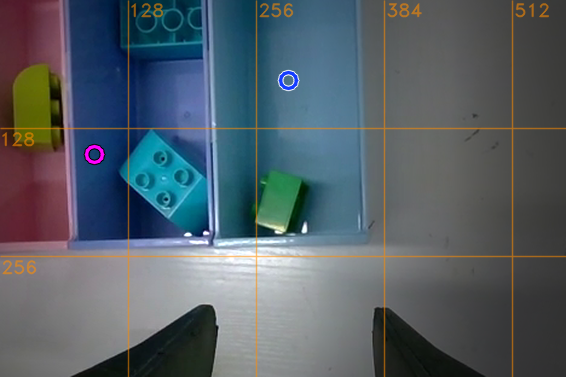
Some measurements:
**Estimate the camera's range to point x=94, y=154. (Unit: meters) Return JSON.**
{"value_m": 0.255}

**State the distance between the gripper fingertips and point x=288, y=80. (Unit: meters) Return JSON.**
{"value_m": 0.194}

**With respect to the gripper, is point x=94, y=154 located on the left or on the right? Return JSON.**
{"value": "left"}

